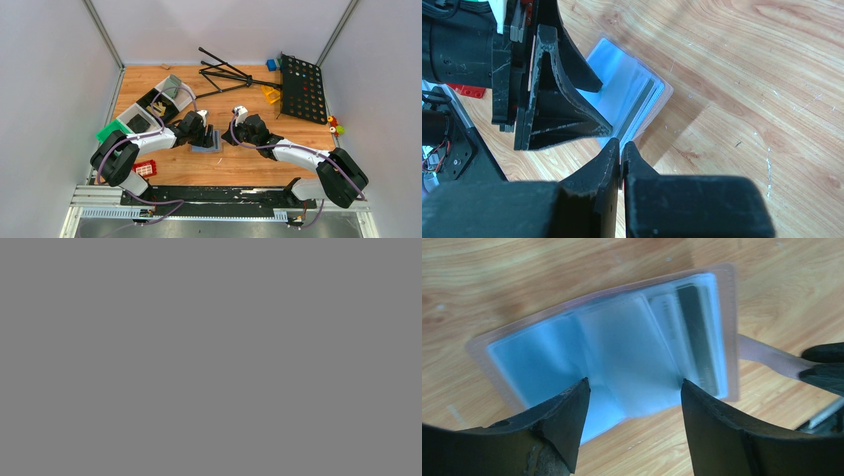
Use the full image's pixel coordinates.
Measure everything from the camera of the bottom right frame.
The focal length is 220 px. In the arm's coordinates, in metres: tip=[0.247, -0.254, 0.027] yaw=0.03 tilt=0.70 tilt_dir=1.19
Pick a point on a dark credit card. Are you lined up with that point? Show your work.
Dark credit card: at (695, 332)
Going straight down, the gripper lands at: (634, 384)
Offset right in the picture ≈ 0.032 m
Offset up in the picture ≈ 0.038 m
Picture right, in the arm's axes = (cos(yaw), sin(yaw)) = (cos(0.03), sin(0.03)) = (1.000, 0.030)
Picture up, in the arm's axes = (-sin(yaw), cos(yaw)) = (-0.030, 1.000)
Move = offset right × picture right + offset up × picture up = 0.032 × (1.000, 0.030) + 0.038 × (-0.030, 1.000) = (0.031, 0.039) m
Target = tip + move = (0.247, -0.254) + (0.031, 0.039) = (0.278, -0.215) m
Length of the move = √(0.031² + 0.039²) = 0.050 m
Lined up (within 0.02 m)? 0.050 ≥ 0.02, so no
